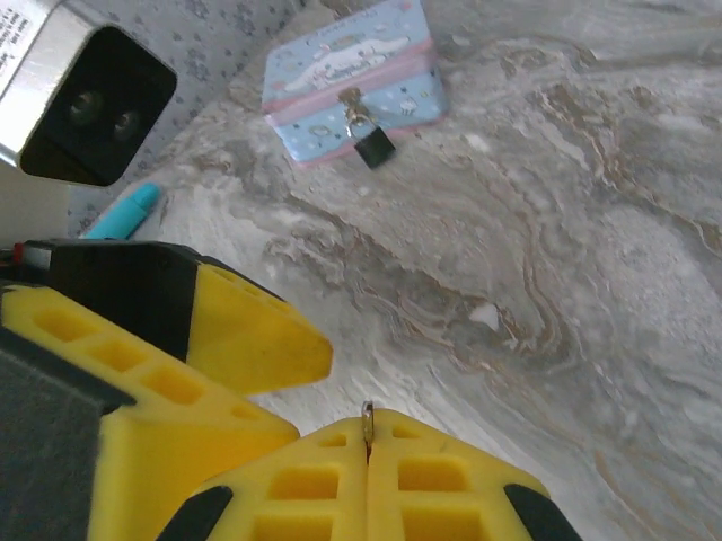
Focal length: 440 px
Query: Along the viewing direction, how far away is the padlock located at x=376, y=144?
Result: About 42.3 cm
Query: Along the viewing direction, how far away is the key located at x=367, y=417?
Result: About 8.7 cm
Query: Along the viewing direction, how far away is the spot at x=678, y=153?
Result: About 32.5 cm
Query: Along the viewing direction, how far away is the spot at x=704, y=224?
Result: About 28.9 cm
